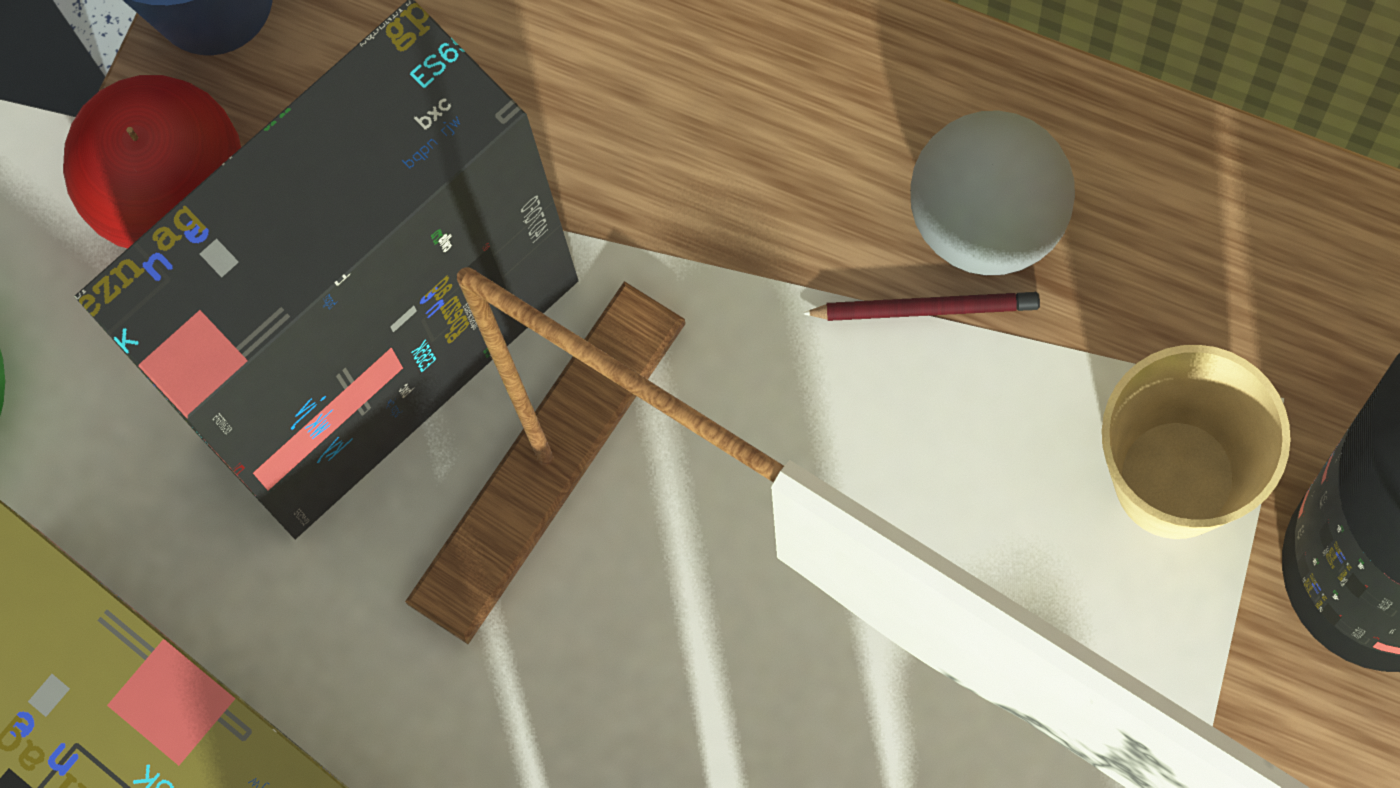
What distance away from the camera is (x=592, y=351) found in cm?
101.6

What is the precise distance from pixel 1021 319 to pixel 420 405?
25.0 cm

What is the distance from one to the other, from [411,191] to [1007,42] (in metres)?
0.336

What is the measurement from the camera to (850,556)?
1.024 meters

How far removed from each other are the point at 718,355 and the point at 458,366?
0.109 meters

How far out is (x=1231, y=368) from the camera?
1.223 meters

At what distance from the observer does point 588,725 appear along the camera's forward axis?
127.3 centimetres

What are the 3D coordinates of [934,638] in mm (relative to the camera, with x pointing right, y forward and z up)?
(78, 1055, -82)

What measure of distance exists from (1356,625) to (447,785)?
364mm

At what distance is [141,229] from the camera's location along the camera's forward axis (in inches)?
50.39

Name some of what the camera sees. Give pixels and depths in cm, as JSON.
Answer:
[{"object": "ball", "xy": [992, 192], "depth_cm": 125.0}, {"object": "pen", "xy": [927, 306], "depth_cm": 130.0}]

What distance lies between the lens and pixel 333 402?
1.195 m

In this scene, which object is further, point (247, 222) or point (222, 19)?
point (222, 19)

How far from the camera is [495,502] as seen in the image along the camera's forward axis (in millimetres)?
1284

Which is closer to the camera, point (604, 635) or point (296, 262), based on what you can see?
point (296, 262)

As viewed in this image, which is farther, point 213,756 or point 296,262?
point 213,756

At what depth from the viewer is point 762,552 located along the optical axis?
50.63 inches

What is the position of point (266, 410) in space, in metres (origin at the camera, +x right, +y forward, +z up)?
(-0.157, 1.143, -0.006)
